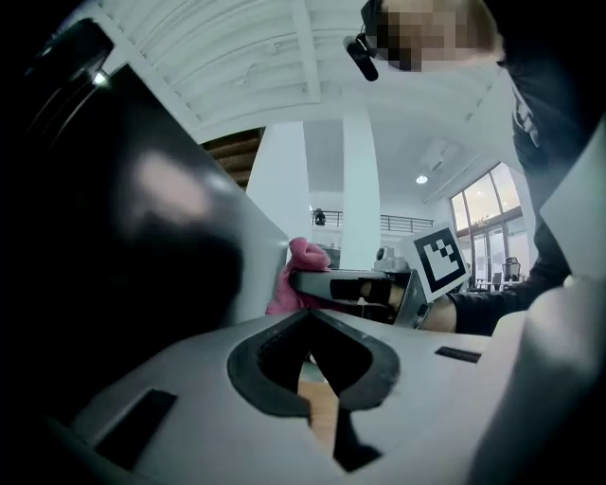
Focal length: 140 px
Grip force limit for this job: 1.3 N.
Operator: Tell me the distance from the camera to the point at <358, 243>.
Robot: about 0.8 metres
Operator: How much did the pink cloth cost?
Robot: Can't tell from the photo.
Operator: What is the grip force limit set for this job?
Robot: 1.3 N
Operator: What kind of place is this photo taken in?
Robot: It is a large indoor room with a white ceiling, a pillar and tall windows.
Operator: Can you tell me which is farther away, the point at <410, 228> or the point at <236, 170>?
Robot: the point at <410, 228>
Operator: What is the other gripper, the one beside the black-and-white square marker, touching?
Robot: It looks like a pink cloth.
